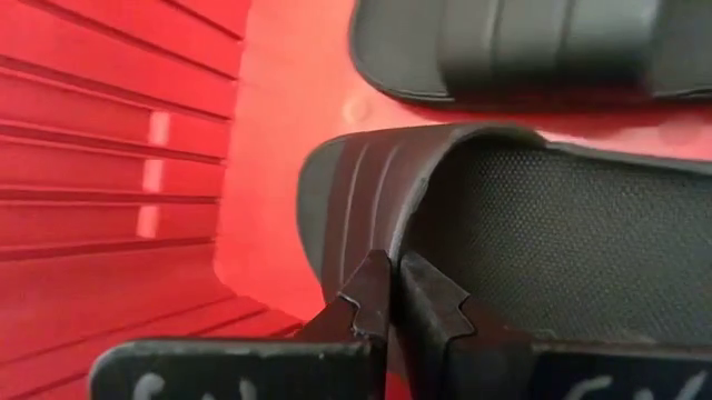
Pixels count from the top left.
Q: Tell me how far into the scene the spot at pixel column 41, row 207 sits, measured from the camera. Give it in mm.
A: around 199 millimetres
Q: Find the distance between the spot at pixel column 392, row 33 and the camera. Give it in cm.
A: around 18.6 centimetres
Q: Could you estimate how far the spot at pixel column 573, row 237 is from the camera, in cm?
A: around 14.2 centimetres
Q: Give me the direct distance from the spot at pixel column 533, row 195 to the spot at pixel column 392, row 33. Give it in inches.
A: around 4.3 inches
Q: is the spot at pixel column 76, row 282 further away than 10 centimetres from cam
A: yep
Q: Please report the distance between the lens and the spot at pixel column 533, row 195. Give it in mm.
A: around 147 millimetres
